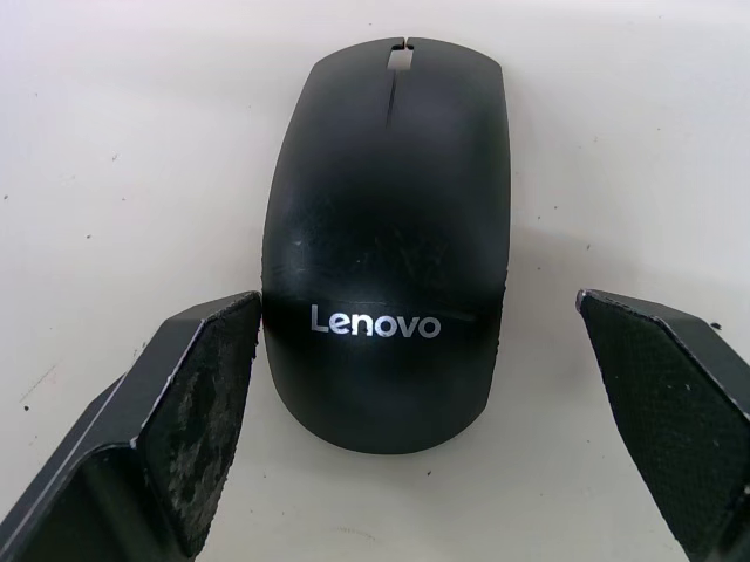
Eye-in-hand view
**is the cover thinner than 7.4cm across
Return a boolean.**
True

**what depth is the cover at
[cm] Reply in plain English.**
The distance from the camera to the cover is 9.2cm.

